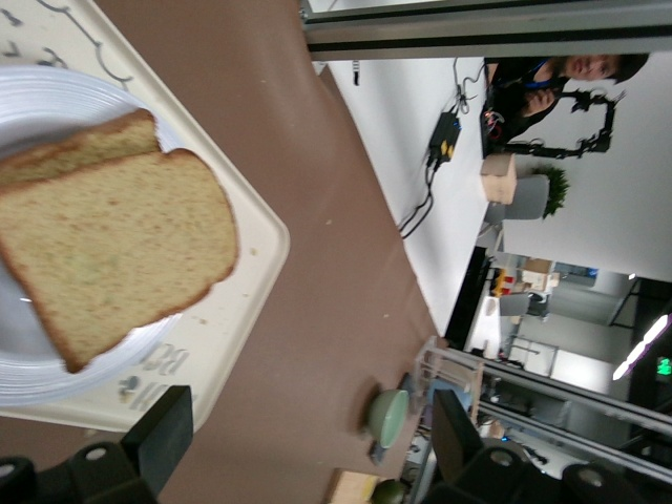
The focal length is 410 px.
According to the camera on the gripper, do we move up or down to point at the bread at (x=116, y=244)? up
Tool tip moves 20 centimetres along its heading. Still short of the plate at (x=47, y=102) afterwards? no
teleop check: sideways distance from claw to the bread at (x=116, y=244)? left: 13.2 centimetres
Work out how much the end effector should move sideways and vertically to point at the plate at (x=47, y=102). left: 16.8 centimetres; up: 14.9 centimetres
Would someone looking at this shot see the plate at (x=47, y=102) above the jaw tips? yes
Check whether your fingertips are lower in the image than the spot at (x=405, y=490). no
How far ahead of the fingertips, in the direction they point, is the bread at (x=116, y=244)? 9.9 centimetres
